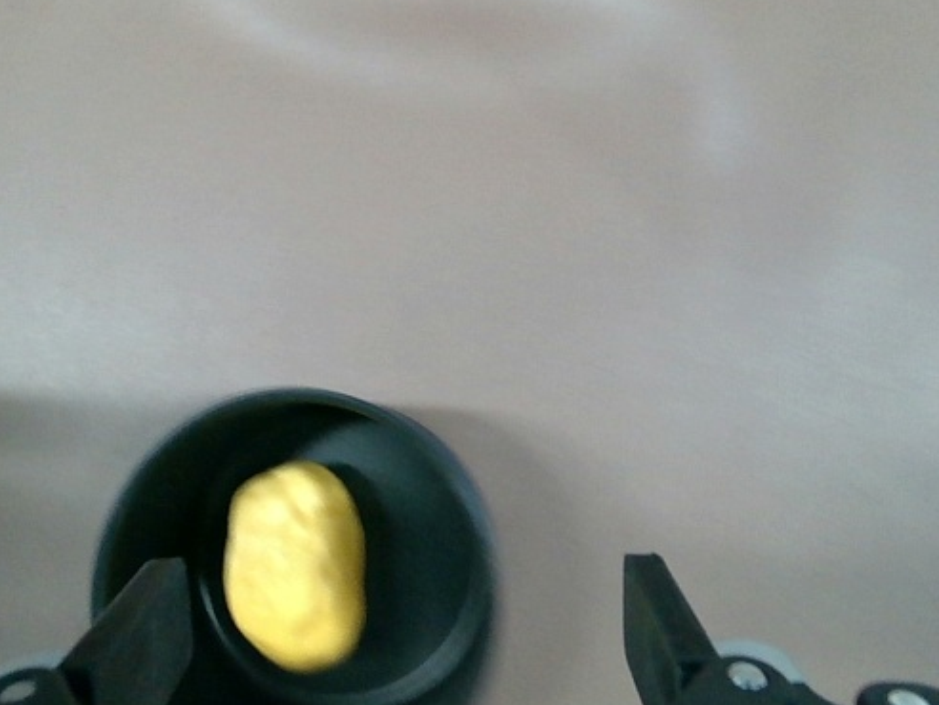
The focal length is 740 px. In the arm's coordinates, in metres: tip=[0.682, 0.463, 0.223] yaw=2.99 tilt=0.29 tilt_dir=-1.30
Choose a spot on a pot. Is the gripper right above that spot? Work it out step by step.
Pot: pixel (432, 604)
Spot straight below the gripper: (483, 478)
Gap right in the image ≈ -0.026 m
Gap up in the image ≈ -0.061 m
Image right, in the arm's axes = (cos(yaw), sin(yaw)) = (cos(2.99), sin(2.99)) = (-0.989, 0.151)
Image up, in the arm's axes = (-sin(yaw), cos(yaw)) = (-0.151, -0.989)
Move = gap right × image right + gap up × image up = -0.026 × (-0.989, 0.151) + (-0.061) × (-0.151, -0.989) = (0.035, 0.056) m
New position = tip + move = (0.682, 0.463) + (0.035, 0.056) = (0.717, 0.519) m
Length of the move = √(0.035² + 0.056²) = 0.066 m
Lined up (within 0.02 m)? 0.066 ≥ 0.02, so no
